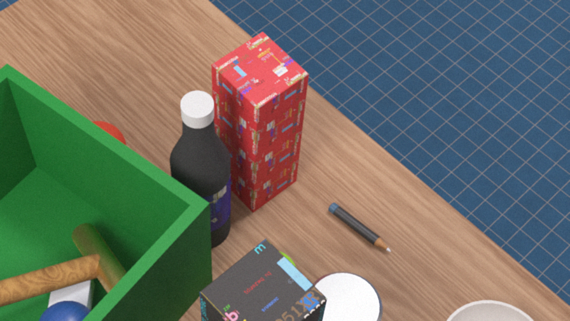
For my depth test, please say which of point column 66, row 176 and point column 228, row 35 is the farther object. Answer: Point column 228, row 35
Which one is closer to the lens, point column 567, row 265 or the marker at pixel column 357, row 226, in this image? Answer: The marker at pixel column 357, row 226
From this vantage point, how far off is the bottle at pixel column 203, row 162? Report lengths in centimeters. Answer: 87.2 centimeters
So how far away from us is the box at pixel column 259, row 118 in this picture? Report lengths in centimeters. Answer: 88.0 centimeters
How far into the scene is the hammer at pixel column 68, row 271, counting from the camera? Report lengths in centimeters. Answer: 91.8 centimeters
